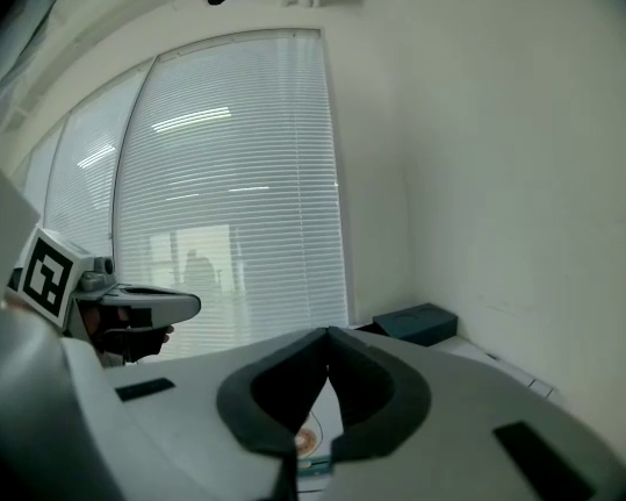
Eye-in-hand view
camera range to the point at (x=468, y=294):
38 centimeters
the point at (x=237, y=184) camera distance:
65 centimeters
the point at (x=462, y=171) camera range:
36 centimeters
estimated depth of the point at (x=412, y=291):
64 centimeters
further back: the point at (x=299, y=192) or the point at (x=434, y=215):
the point at (x=299, y=192)
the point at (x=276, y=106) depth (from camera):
64 centimeters
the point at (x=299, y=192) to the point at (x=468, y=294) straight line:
67 centimeters
